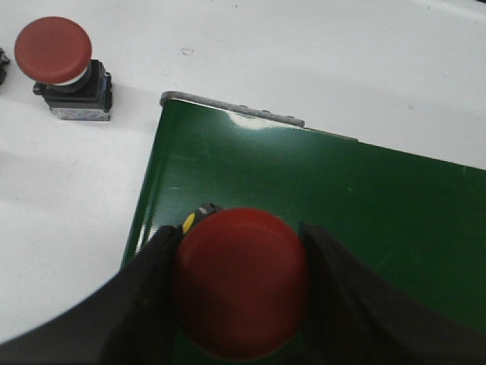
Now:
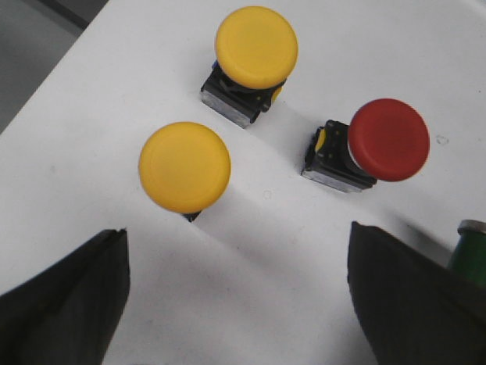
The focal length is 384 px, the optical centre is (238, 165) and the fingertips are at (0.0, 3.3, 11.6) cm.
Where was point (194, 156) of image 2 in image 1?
out of view
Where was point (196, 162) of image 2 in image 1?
out of view
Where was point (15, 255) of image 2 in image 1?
out of view
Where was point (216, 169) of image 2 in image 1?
out of view
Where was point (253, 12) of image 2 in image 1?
out of view
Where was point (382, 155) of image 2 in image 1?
[42, 62]
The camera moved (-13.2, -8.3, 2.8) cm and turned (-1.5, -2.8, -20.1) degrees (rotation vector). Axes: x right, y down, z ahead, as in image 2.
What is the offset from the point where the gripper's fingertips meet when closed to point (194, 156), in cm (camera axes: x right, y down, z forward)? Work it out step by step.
Same point in image 1: out of view, so can't triangulate
Estimated depth ≈ 16.0 cm
Right of the camera = (x − centre x) × depth ÷ focal length = (194 − 238) × 16.0 ÷ 384 = -1.8 cm
Down from the camera = (y − centre y) × depth ÷ focal length = (156 − 165) × 16.0 ÷ 384 = -0.4 cm
Offset = (right, down, depth) − fingertips = (-1.8, -0.4, 16.0) − (0.0, 3.3, 11.6) = (-1.8, -3.7, 4.4) cm
Is that point where the fingertips would close? no
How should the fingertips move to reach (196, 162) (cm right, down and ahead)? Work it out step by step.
Same point in image 1: out of view, so can't triangulate
Estimated depth ≈ 16.0 cm
Right of the camera = (x − centre x) × depth ÷ focal length = (196 − 238) × 16.0 ÷ 384 = -1.8 cm
Down from the camera = (y − centre y) × depth ÷ focal length = (162 − 165) × 16.0 ÷ 384 = -0.1 cm
Offset = (right, down, depth) − fingertips = (-1.8, -0.1, 16.0) − (0.0, 3.3, 11.6) = (-1.8, -3.4, 4.4) cm
Is that point where the fingertips would close? no
